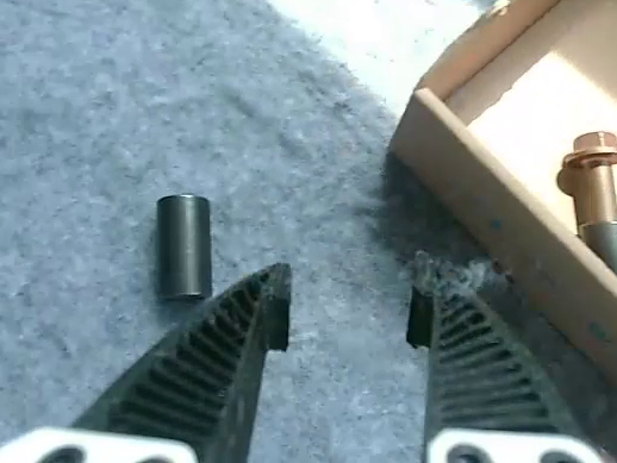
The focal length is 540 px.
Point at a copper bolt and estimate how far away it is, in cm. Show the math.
Location: (596, 152)
Edges: (592, 132), (601, 220)
Size in pixels = √((601 - 592)² + (220 - 132)²) = 88 px
Actual size ≈ 3.3 cm
Depth = focal length × actual size / size in pixels = 540 × 3.3 / 88 = 20.2 cm
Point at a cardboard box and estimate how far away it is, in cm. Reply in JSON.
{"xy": [587, 47], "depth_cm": 22.9}
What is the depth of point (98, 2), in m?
0.218
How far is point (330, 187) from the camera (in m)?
0.204
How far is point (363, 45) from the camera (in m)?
0.223
